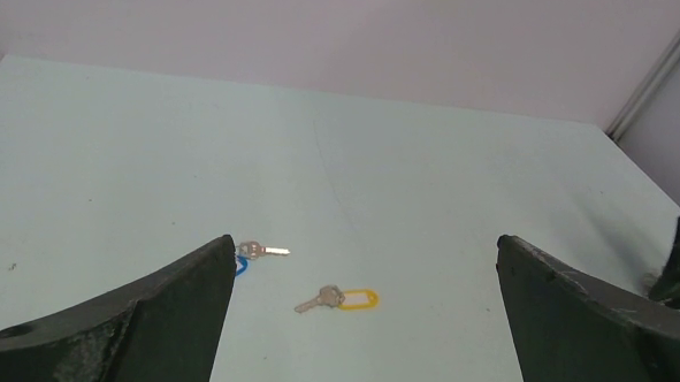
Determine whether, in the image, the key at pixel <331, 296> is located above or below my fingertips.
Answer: In the image, the key at pixel <331, 296> is below the fingertips.
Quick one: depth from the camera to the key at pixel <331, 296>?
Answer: Somewhere near 47.0 centimeters.
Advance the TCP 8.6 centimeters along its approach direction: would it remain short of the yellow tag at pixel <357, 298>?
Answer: Yes.
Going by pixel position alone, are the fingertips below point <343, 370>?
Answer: No.
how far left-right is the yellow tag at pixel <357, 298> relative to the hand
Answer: I'd say 1.1 centimeters to the left.
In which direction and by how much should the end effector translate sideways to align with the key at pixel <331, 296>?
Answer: Maybe 3.7 centimeters to the left.
